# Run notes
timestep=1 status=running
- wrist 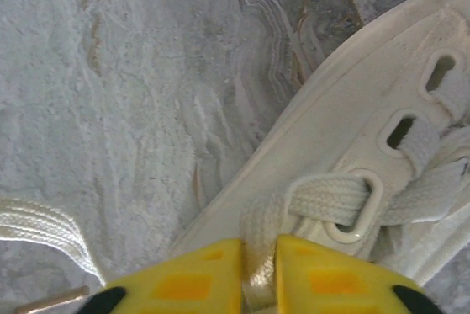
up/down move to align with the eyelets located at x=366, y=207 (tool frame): 0.01 m up.
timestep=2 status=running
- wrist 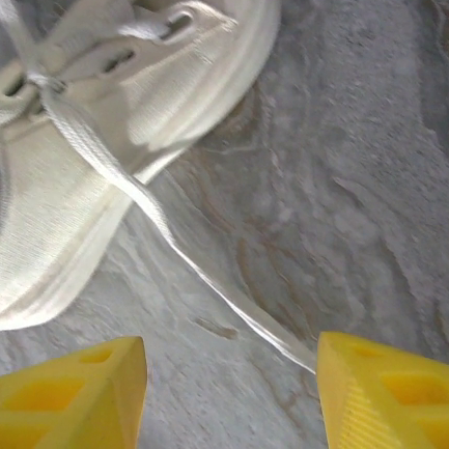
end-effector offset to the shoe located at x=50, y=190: 0.08 m to the left, 0.00 m up and 0.09 m forward.
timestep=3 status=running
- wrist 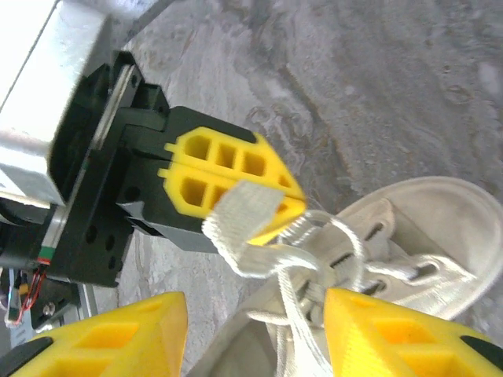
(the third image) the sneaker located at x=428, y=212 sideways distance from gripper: 0.11 m to the right.
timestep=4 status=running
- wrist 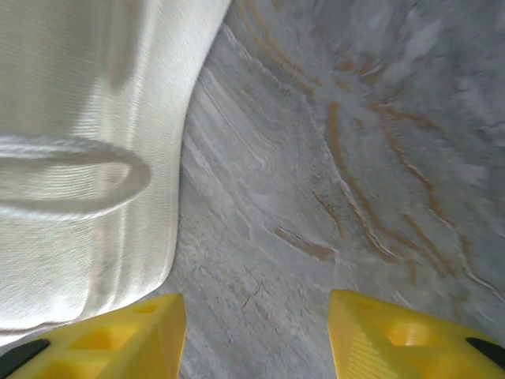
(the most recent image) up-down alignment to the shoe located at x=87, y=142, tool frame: 0.05 m up.
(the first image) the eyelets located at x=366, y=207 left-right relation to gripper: Right.
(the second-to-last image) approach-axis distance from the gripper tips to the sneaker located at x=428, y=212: 0.10 m.
